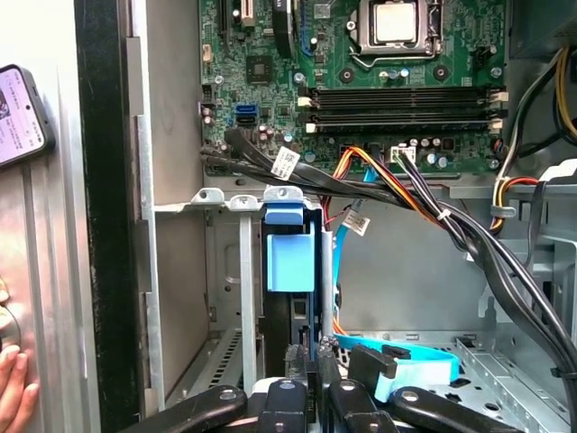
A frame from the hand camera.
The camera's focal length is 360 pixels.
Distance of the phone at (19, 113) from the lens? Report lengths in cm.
~31.0 centimetres

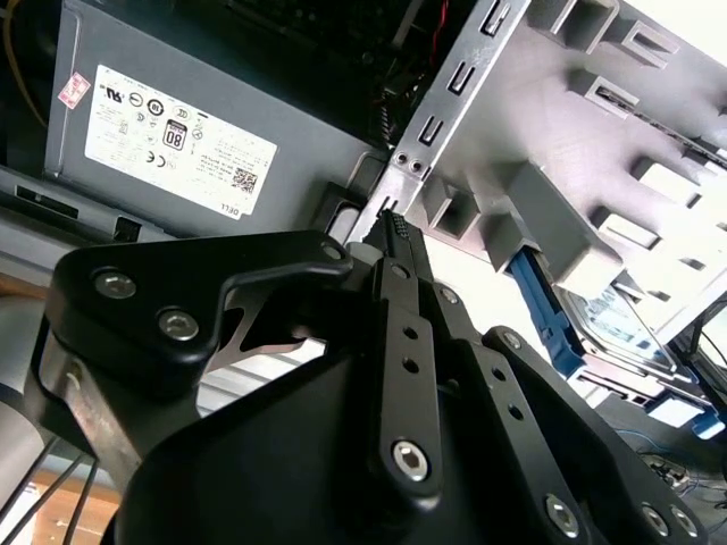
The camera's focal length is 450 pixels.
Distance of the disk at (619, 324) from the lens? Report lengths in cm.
~30.7 centimetres

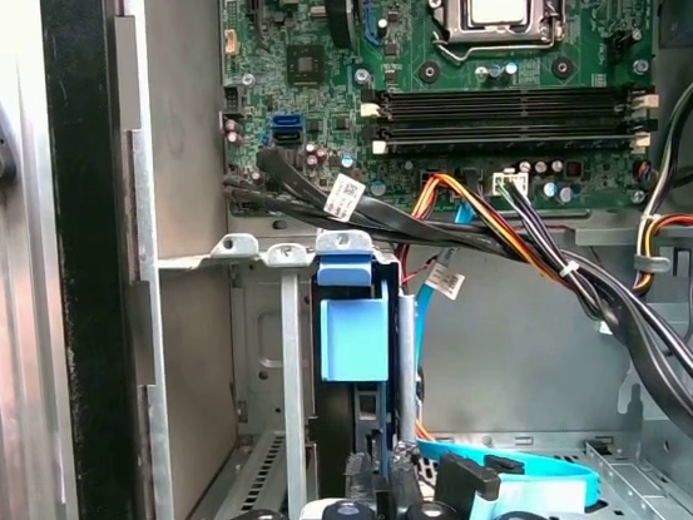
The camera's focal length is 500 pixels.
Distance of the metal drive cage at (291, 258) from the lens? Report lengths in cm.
~15.4 centimetres

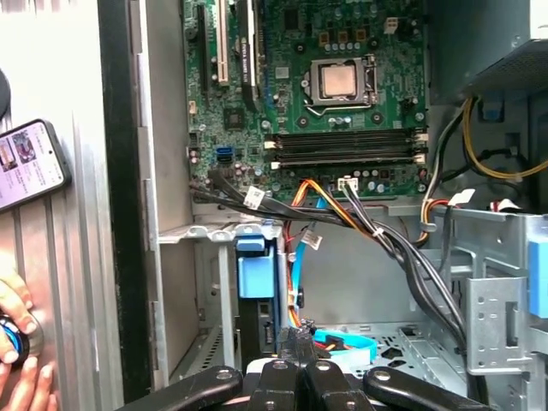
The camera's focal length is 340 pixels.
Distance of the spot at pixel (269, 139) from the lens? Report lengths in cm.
~33.4 centimetres

